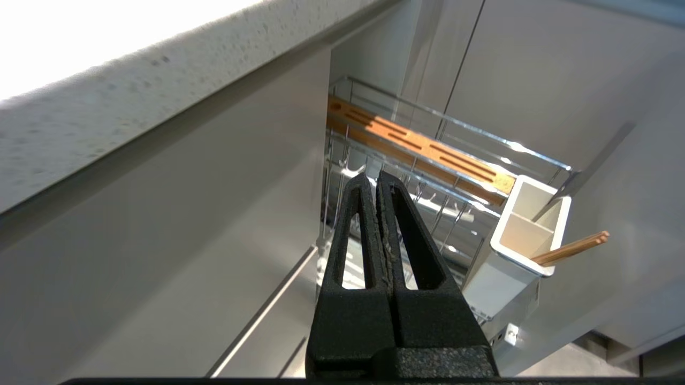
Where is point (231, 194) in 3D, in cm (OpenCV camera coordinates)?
(-9.4, -0.3, 29.6)

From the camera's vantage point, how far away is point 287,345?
0.682 metres

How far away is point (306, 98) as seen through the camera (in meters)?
0.338

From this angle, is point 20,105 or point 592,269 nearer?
point 20,105

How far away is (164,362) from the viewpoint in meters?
0.320

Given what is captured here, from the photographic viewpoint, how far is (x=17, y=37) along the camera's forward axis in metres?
0.132

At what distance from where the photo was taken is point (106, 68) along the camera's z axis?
146mm

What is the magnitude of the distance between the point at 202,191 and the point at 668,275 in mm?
403

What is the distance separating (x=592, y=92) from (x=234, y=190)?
58.3 cm

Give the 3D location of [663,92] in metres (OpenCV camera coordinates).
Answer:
(0.483, -0.158, 0.505)

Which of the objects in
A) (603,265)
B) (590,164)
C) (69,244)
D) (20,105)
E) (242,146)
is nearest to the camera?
(20,105)

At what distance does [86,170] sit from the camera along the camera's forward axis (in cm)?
17.5

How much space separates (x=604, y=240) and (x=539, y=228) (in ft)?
0.359

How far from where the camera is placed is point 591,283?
40.3 centimetres

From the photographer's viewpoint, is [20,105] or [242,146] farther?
[242,146]

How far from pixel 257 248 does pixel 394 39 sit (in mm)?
427

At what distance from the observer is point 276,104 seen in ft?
0.972

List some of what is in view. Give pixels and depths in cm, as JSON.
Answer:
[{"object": "caddy", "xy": [503, 278], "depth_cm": 45.8}]
